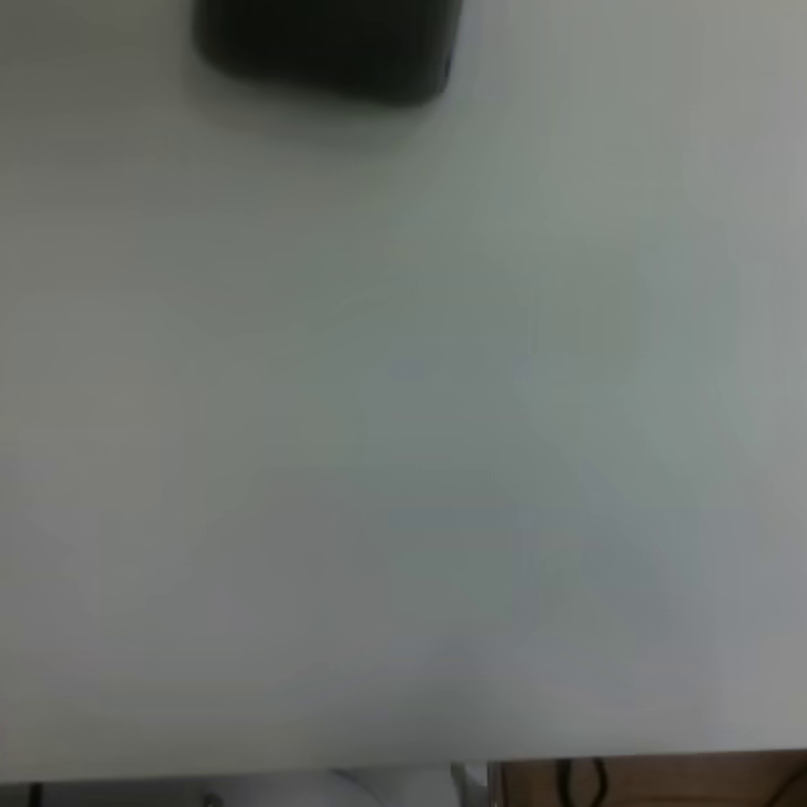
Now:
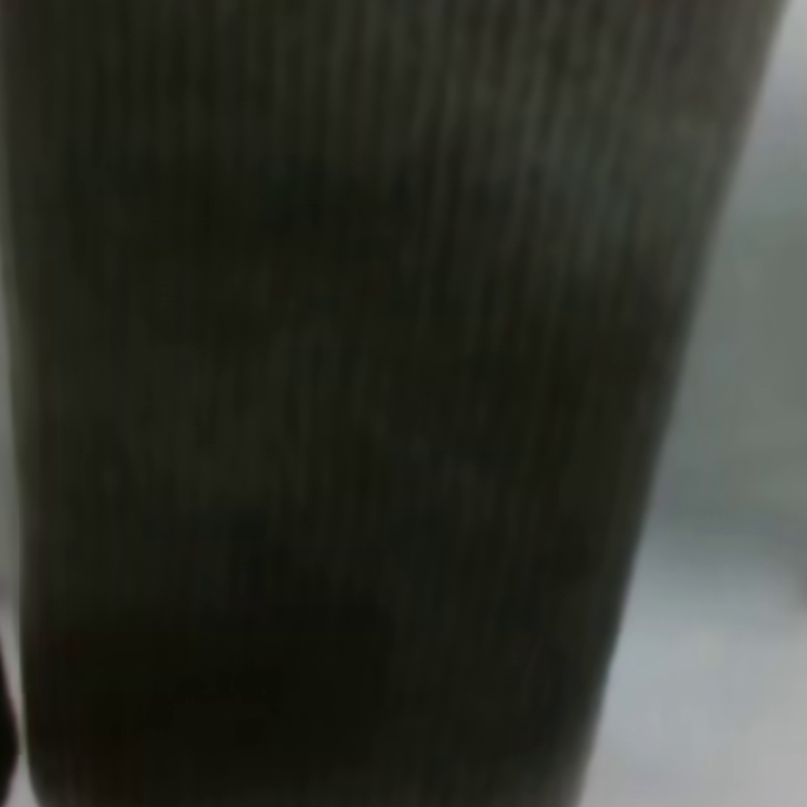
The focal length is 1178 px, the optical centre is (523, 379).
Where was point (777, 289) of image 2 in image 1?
out of view
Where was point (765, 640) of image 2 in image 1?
[533, 41]
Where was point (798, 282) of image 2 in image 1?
out of view
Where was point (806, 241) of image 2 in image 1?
out of view
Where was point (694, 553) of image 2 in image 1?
out of view
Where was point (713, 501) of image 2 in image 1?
out of view
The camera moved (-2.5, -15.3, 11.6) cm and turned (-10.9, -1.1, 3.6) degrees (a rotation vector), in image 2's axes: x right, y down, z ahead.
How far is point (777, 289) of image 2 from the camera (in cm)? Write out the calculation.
In image 1: out of view, so can't triangulate
Depth ≈ 11.1 cm
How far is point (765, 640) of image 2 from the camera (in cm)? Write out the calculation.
In image 1: (533, 41)
Lens distortion: small
Corrected for the turn = (533, 41) rotated by (10.9, 1.1, -3.6) degrees = (527, -220)
Parallax in y = -220 − 640 = -860 px
Pixels from centre = -220 − 379 = -599 px
Depth = (focal length × move down − pixels from centre × move ahead) ÷ parallax = (1178 × (-15.3) − (-599) × 11.6) ÷ (-860) = (-18023.4 − (-6948.4)) ÷ (-860) = -11075 ÷ (-860) = 12.9 cm
